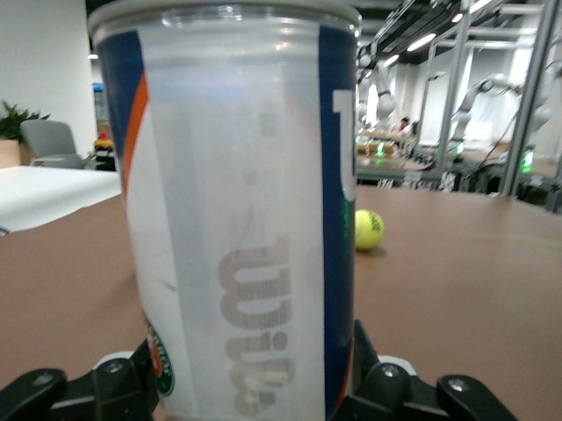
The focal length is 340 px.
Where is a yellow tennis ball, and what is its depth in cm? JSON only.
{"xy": [370, 225], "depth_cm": 55.0}
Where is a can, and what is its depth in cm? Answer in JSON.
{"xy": [231, 96], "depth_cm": 7.5}
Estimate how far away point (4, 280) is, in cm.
41.1
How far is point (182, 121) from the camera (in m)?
0.08
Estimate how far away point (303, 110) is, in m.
0.08
